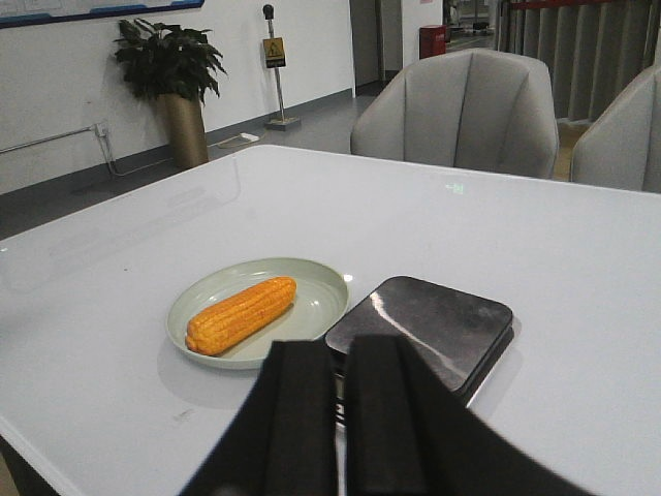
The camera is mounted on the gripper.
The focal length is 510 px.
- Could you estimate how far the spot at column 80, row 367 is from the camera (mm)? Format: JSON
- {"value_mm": 524}
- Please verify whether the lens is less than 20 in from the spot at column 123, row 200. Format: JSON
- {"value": false}
